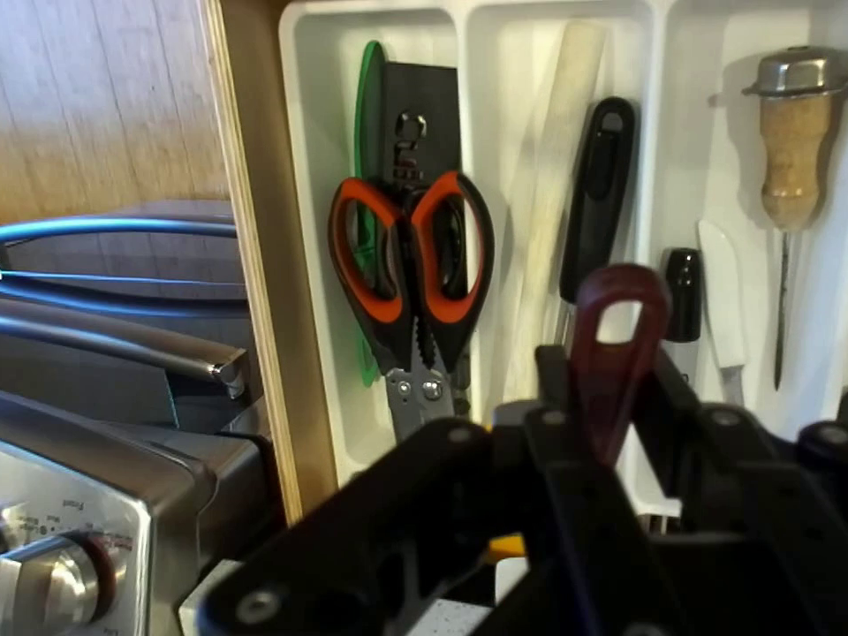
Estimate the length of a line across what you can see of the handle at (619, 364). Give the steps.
True size ~ 2.0 cm
Edges: (570, 356), (652, 370)
Size in the image = sqrt((652 - 570)**2 + (370 - 356)**2) = 83 px
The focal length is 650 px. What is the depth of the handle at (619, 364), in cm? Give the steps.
Distance = focal length * true size / size in the image = 650 * 2.0 / 83 = 15.7 cm
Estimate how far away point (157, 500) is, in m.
0.342
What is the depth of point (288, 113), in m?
0.371
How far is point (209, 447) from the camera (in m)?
0.406
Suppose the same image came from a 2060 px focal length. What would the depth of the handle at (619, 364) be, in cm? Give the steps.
Distance = focal length * true size / size in the image = 2060 * 2.0 / 83 = 49.6 cm
